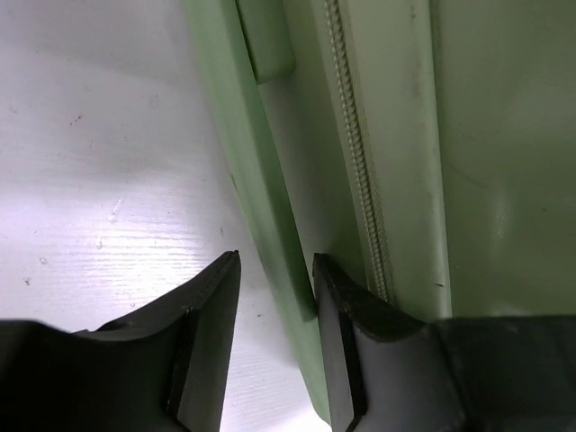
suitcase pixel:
(261, 180)
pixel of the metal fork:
not visible
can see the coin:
no
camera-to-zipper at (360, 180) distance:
11 centimetres
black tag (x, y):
black tag not found
